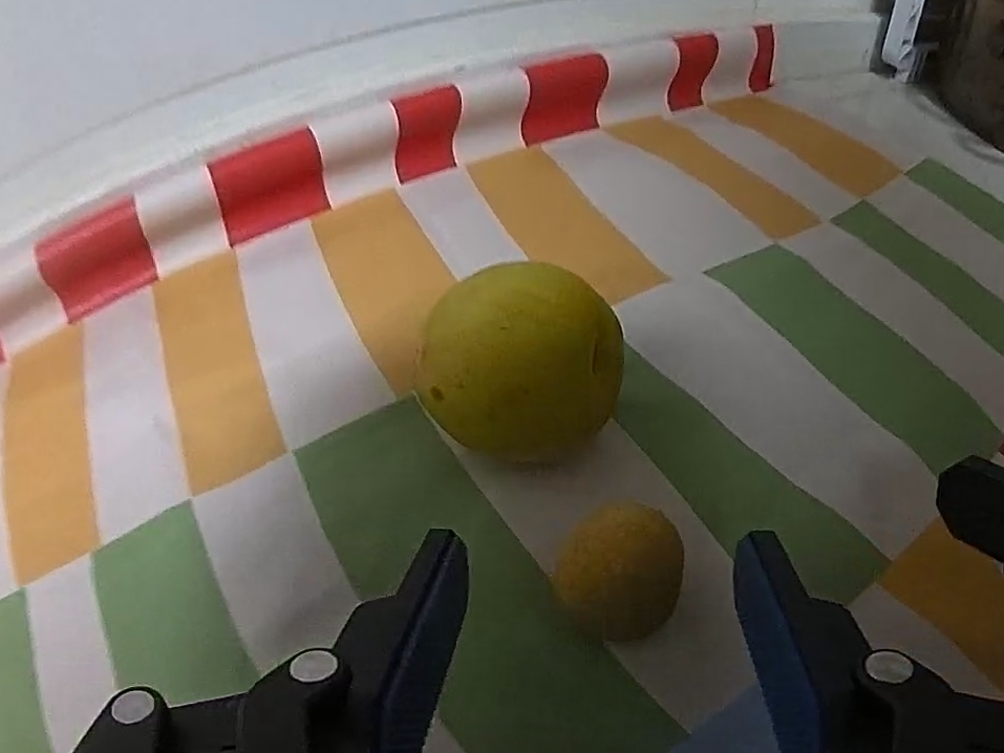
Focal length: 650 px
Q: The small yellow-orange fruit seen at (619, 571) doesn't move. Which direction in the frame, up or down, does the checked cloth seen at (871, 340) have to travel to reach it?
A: Down
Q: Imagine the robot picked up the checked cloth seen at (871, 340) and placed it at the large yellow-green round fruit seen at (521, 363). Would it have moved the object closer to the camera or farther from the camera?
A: Closer
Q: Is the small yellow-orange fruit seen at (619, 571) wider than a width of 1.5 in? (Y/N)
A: N
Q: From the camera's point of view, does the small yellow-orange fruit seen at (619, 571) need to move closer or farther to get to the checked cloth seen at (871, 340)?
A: Farther
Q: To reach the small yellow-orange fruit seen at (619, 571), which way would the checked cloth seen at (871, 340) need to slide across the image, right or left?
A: Left
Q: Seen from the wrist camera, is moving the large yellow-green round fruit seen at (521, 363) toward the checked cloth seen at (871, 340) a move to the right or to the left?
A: Right
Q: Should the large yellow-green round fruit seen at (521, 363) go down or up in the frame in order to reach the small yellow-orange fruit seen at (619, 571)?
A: Down
